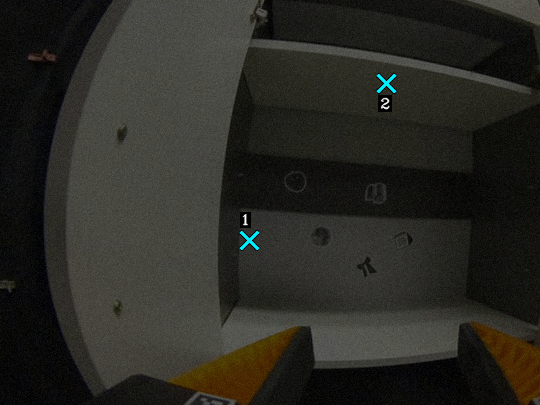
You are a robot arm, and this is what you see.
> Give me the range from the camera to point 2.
46.6 centimetres
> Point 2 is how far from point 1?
43.4 centimetres
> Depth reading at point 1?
67.0 centimetres
